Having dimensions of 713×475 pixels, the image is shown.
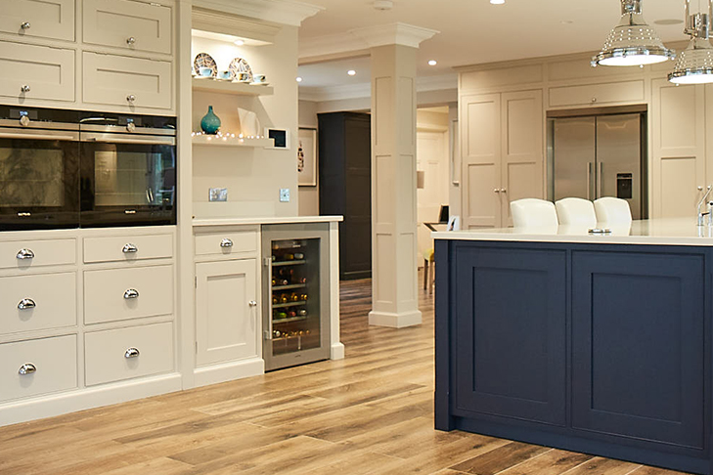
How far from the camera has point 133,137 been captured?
15.1ft

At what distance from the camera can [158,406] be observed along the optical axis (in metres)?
4.51

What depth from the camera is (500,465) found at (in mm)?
3459

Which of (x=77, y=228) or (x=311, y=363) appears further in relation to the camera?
(x=311, y=363)

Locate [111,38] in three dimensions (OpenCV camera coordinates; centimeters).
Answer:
(-129, -105, 450)

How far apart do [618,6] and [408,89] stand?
1.84m

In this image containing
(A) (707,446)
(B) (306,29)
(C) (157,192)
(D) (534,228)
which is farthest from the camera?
(B) (306,29)

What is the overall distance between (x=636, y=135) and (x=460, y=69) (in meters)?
2.02

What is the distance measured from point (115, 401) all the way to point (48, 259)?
85cm

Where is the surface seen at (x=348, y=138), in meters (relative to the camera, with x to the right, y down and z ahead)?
(-0.10, -1.32, 11.32)

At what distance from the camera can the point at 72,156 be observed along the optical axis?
436 cm

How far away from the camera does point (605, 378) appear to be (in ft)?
11.4

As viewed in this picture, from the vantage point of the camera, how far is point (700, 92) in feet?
25.0

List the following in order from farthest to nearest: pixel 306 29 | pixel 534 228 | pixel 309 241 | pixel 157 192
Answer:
pixel 306 29
pixel 309 241
pixel 157 192
pixel 534 228

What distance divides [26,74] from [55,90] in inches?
6.4

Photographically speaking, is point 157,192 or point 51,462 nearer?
point 51,462

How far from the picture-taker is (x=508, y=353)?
375cm

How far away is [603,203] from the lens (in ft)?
17.6

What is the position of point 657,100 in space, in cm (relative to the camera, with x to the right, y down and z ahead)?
(280, -128, 784)

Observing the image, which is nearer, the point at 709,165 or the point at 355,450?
the point at 355,450

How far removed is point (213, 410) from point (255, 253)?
1.16 meters

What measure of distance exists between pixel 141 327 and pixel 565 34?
4577 mm

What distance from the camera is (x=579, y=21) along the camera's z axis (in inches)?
266
